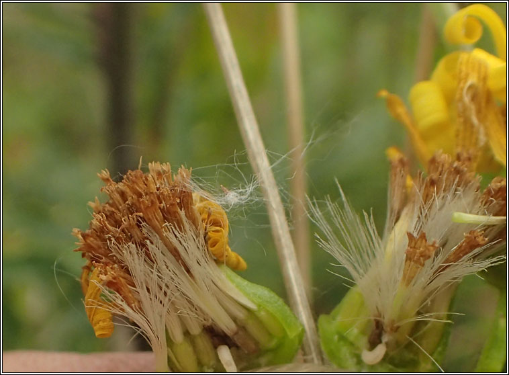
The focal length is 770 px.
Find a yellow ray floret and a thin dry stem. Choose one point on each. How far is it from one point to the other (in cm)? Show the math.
Yellow ray floret: pixel (218, 233), depth ≈ 4.6 cm
Thin dry stem: pixel (262, 175), depth ≈ 4.9 cm
Difference in the image plane ≈ 0.4 cm
Depth difference = 4.9 − 4.6 = 0.3 cm
Total distance = √(difference in the image plane² + depth difference²) = √(0.4² + 0.3²) = 0.5 cm
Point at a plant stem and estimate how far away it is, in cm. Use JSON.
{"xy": [117, 78], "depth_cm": 8.1}
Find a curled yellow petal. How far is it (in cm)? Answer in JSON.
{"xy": [471, 105], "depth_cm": 5.1}
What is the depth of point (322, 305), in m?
0.05
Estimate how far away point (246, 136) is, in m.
0.05
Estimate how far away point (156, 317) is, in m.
0.05
